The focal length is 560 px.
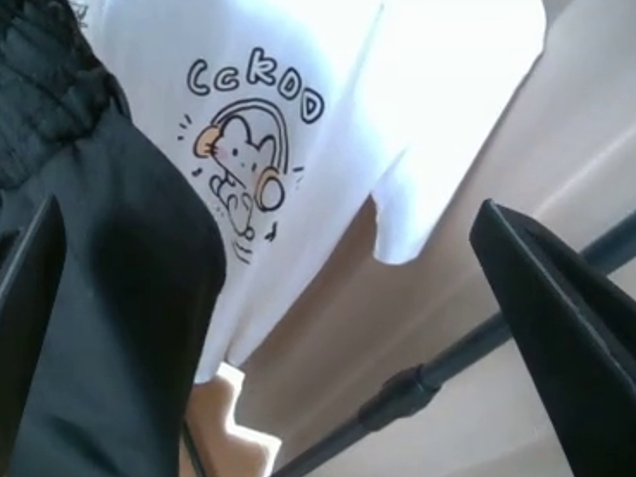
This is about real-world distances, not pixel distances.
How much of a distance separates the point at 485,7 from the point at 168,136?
1.198ft

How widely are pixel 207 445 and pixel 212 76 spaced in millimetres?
881

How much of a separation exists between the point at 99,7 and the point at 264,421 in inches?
38.55

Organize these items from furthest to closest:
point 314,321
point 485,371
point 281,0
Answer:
point 314,321 → point 485,371 → point 281,0

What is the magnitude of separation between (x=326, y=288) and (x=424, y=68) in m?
0.42

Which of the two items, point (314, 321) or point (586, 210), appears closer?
point (586, 210)

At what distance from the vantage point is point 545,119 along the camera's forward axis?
635mm

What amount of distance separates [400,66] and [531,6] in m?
0.13

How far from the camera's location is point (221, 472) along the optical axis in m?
1.18

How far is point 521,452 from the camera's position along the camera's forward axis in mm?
722

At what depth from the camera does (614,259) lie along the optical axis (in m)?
0.37

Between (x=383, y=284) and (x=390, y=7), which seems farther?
(x=383, y=284)

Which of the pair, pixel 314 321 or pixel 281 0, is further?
pixel 314 321

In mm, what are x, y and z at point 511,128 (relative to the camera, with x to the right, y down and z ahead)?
(211, -123, 662)

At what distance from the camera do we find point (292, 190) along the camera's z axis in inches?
25.37

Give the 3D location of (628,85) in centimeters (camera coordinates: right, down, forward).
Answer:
(28.7, -14.4, 57.1)

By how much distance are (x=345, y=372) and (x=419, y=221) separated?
451mm

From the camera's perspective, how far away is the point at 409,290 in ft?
2.81

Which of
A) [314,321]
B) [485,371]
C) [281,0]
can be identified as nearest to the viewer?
[281,0]

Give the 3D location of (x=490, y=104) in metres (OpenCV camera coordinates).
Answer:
(0.180, -0.144, 0.631)

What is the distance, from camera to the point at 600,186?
0.61 metres

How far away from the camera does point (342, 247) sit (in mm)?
863

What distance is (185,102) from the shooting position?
2.046 feet
